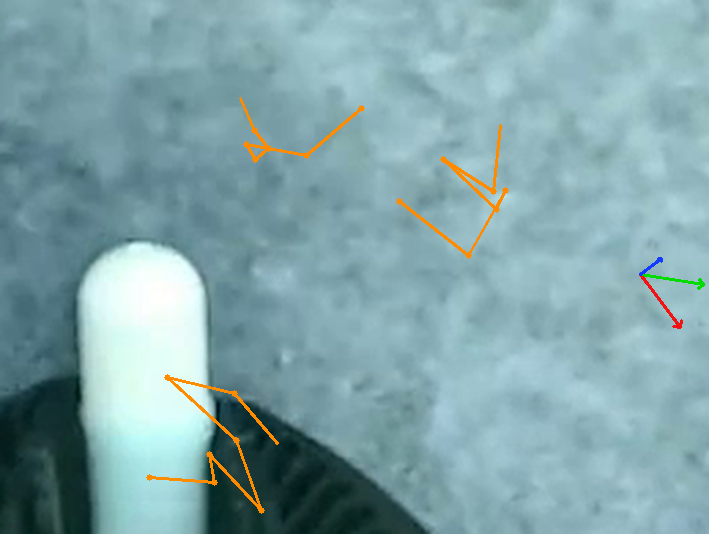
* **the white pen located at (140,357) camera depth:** 10.6 cm
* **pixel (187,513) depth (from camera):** 11.2 cm
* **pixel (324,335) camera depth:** 11.4 cm
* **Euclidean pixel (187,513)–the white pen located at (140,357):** 1.6 cm
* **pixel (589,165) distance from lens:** 10.9 cm
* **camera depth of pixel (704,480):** 12.4 cm
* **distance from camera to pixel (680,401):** 12.0 cm
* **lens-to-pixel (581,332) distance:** 11.6 cm
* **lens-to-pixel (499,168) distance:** 10.8 cm
